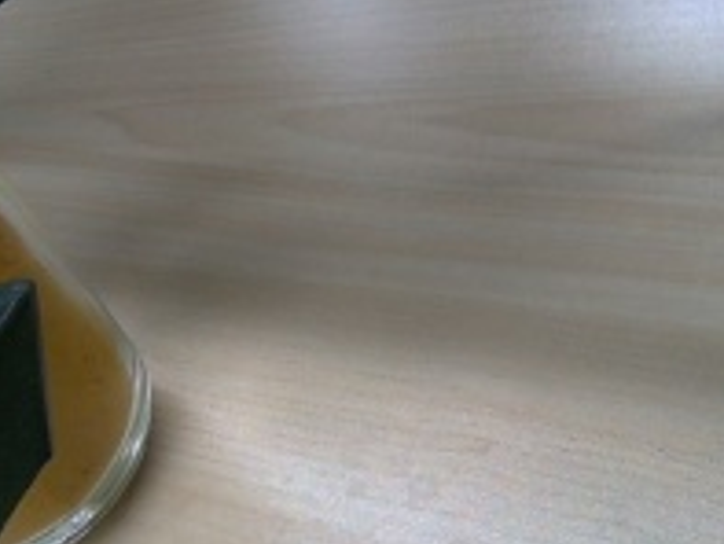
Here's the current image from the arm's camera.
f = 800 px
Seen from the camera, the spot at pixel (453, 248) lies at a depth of 19.4 centimetres.
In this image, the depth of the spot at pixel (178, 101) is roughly 29.2 centimetres.
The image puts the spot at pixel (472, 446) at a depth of 15.4 centimetres.
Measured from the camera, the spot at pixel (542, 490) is 14.3 centimetres away.
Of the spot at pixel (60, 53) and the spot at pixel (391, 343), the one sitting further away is the spot at pixel (60, 53).
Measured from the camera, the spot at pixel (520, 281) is 17.9 centimetres away.
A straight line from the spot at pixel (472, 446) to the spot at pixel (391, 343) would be 3.3 centimetres long.
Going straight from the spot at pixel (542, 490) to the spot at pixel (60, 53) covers 31.1 centimetres.
